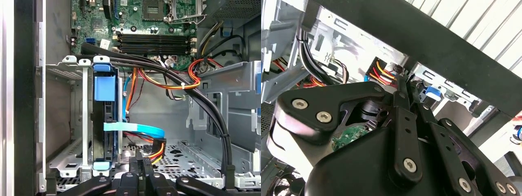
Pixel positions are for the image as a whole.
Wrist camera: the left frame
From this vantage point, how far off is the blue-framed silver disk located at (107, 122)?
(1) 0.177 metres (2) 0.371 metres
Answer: (1) 0.177 metres
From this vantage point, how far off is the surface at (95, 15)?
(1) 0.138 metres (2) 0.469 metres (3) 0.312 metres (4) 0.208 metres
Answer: (3) 0.312 metres
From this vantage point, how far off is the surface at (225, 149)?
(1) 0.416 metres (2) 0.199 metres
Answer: (2) 0.199 metres
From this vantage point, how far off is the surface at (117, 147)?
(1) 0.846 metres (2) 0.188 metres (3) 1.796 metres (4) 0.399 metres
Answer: (2) 0.188 metres
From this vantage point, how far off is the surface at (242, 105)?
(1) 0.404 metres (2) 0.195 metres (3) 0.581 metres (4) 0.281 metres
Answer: (2) 0.195 metres
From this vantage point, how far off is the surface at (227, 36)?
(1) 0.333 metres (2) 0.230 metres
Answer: (1) 0.333 metres
